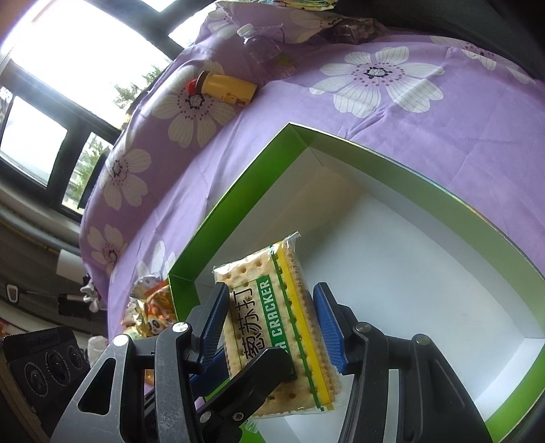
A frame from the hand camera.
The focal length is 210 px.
<question>Work out how much farther the point at (194,284) lies from the camera than the point at (312,307) does.
1: 4.6 in
2: 3.2 in</question>
<answer>1: 4.6 in</answer>
<question>Work out how much farther the box seen at (238,191) lies from the camera than the pack seen at (262,296) does.
1: 3.0 in
2: 6.5 in
3: 1.3 in</question>
<answer>1: 3.0 in</answer>
<question>Work out how much farther the point at (117,219) lies from the camera than the point at (156,279) does.
1: 8.2 in
2: 26.7 in
3: 48.1 in
4: 14.8 in</question>
<answer>1: 8.2 in</answer>
<question>Work out how much farther the point at (276,119) lies from the camera than the point at (300,353) does.
1: 8.5 in
2: 5.6 in</question>
<answer>1: 8.5 in</answer>
<question>I'd like to know the distance between the pack seen at (262,296) and the box seen at (238,191).
1: 2.0 in
2: 4.3 in</question>
<answer>2: 4.3 in</answer>
